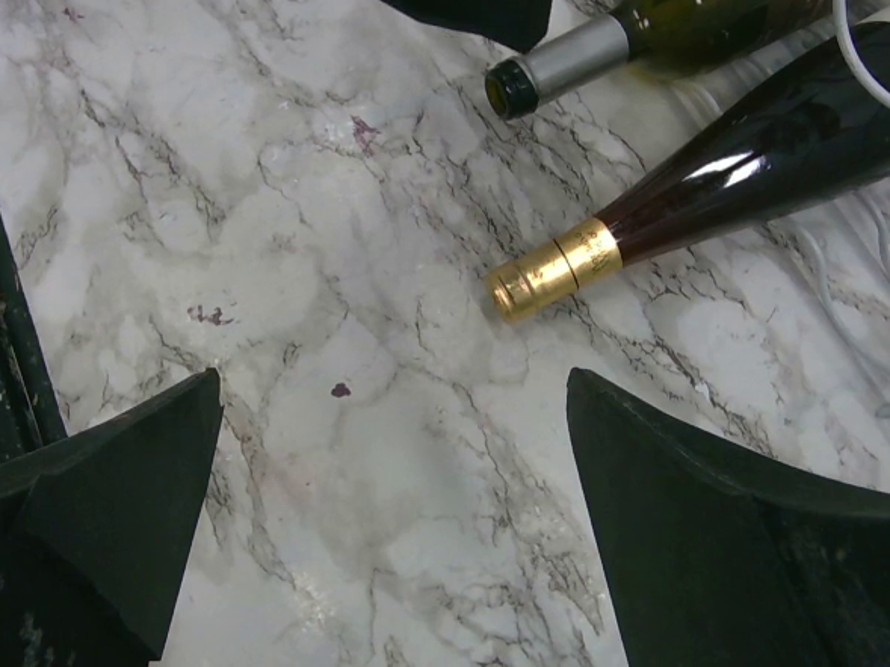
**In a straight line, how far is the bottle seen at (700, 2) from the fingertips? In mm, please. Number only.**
259

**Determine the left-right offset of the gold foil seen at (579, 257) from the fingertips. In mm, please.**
right by 85

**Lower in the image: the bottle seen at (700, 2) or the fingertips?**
the fingertips

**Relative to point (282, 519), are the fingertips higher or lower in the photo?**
higher

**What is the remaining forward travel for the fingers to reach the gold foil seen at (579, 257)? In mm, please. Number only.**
119

